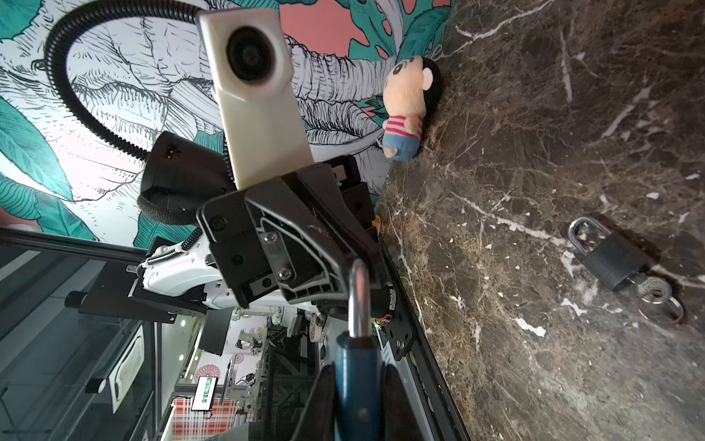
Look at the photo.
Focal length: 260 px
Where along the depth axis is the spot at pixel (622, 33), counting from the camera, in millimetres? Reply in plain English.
The picture puts the spot at pixel (622, 33) at a depth of 227mm.
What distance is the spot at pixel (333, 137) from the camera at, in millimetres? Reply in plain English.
From the look of it, the spot at pixel (333, 137) is 656mm from the camera.
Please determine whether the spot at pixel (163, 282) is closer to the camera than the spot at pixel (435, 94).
Yes
